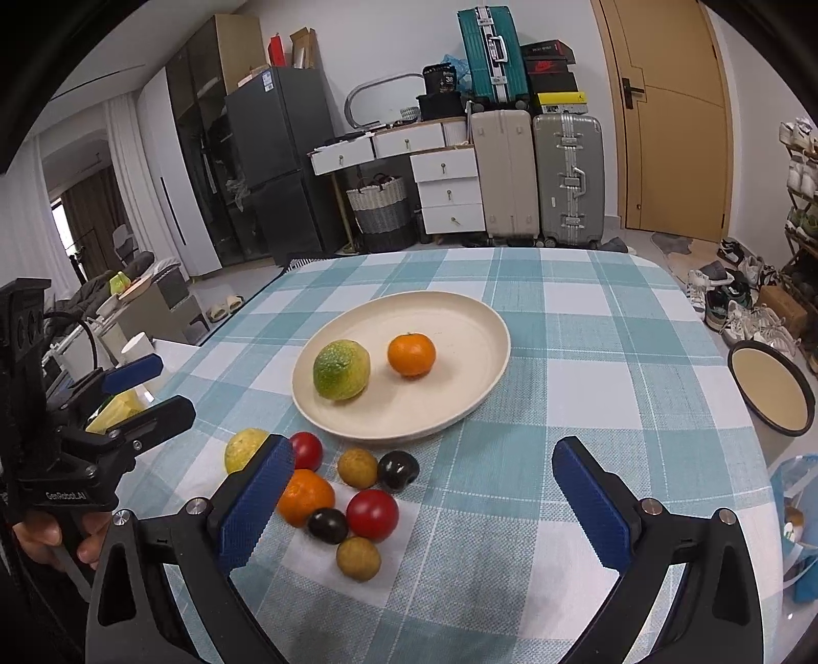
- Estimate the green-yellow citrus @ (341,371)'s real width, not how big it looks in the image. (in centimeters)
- 4.9 cm
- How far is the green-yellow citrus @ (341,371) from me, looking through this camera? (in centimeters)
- 24.4 cm
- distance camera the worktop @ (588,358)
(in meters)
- 0.260 m
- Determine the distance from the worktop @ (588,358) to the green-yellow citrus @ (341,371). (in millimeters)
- 218 mm
